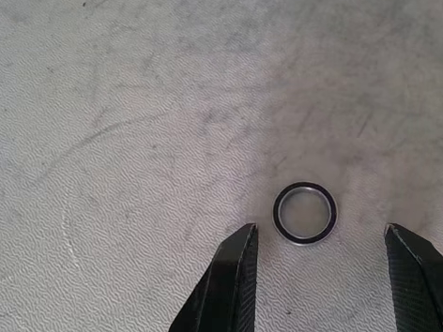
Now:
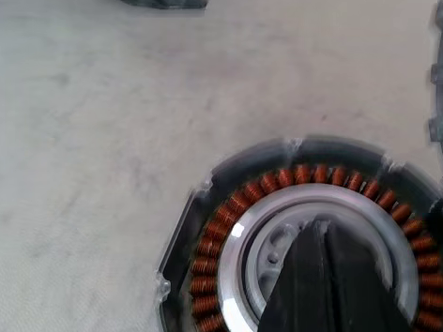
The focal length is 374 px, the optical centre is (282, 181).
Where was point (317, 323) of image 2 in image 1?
on the gripper
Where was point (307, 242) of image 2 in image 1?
on the gripper
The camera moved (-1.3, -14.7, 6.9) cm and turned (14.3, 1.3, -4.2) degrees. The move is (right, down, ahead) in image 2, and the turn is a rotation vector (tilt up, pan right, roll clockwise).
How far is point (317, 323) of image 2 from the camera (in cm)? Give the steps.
Same point in image 1: it moves with the camera, so can't triangulate
Depth: about 6.2 cm
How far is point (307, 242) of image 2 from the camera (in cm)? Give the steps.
Same point in image 1: it moves with the camera, so can't triangulate
Depth: about 8.6 cm
